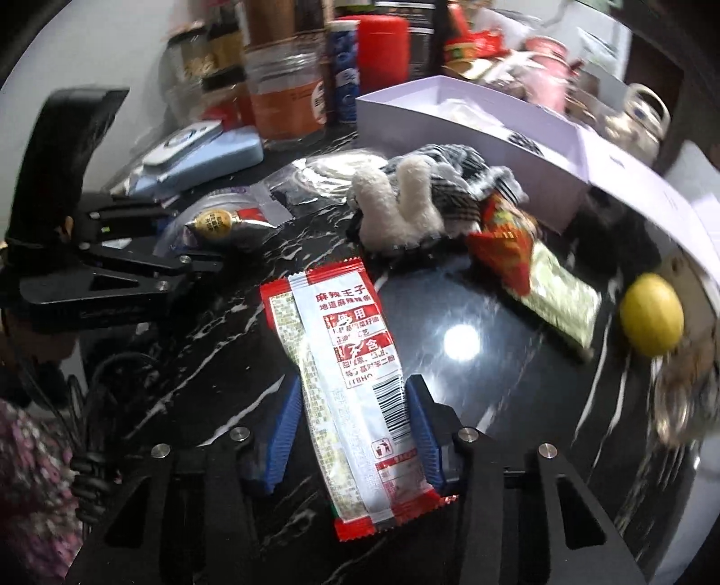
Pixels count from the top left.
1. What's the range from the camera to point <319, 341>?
0.130 meters or so.
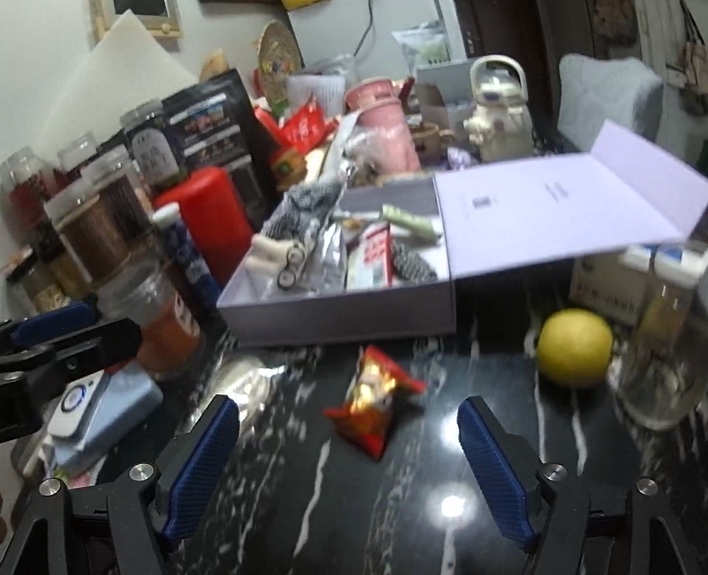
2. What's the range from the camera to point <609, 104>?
0.498 meters or so.
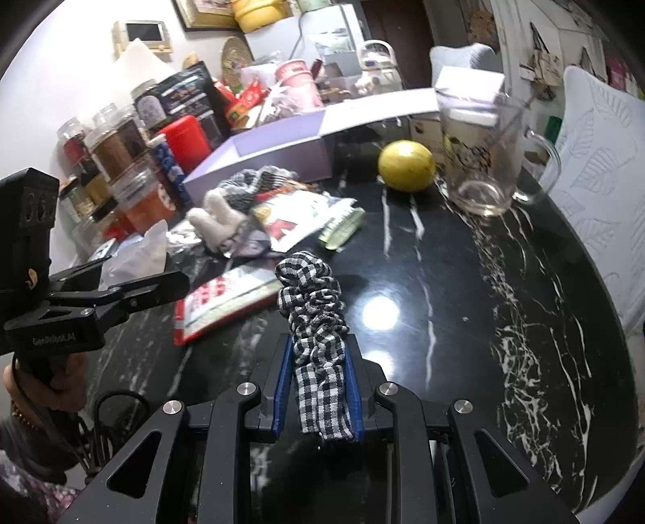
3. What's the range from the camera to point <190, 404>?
0.146 meters or so.
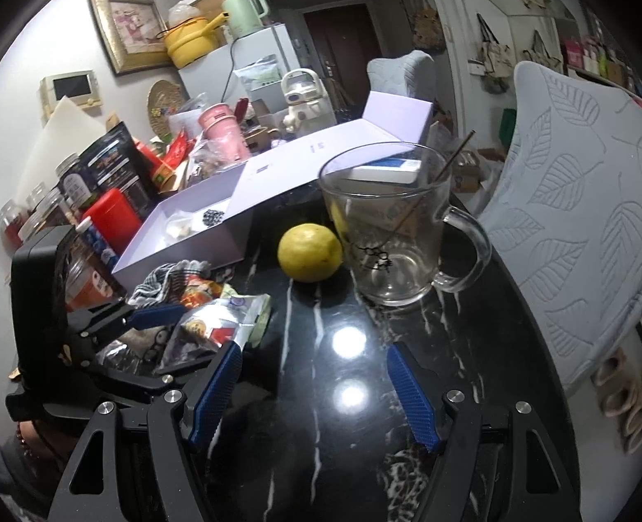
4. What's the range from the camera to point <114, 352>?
0.239 meters or so.
